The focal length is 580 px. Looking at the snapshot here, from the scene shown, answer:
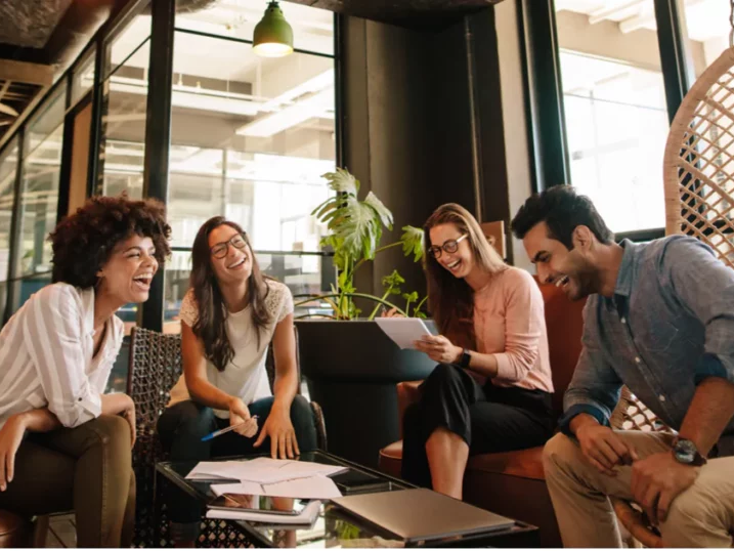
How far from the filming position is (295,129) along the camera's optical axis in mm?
3839

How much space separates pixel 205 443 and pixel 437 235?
1105mm

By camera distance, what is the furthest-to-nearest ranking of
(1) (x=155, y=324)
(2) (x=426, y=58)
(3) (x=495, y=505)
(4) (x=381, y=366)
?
(2) (x=426, y=58) > (1) (x=155, y=324) > (4) (x=381, y=366) > (3) (x=495, y=505)

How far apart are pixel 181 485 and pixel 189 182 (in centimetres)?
254

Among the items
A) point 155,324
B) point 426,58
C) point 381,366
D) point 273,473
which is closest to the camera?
point 273,473

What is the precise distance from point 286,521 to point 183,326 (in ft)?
3.96

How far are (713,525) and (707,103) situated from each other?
1.25 metres

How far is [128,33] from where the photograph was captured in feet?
13.0

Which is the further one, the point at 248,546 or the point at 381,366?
the point at 381,366

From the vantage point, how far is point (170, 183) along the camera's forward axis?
11.2 feet

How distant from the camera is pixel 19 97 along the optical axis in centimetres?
618

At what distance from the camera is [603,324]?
5.12 ft

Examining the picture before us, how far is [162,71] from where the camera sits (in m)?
3.38

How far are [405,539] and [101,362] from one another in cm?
110

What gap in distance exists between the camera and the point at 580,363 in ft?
5.31

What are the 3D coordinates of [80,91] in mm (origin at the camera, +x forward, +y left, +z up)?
(4928, 2531, 1624)

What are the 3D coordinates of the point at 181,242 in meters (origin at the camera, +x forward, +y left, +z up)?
(3.39, 1.11, 0.20)

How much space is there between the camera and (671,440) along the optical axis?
58.0 inches

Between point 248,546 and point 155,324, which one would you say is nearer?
point 248,546

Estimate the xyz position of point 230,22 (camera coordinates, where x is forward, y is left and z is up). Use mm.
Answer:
(3643, 872, 1619)

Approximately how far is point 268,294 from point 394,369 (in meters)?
0.70

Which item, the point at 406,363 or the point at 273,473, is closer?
the point at 273,473

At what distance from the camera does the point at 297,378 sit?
2.11 metres
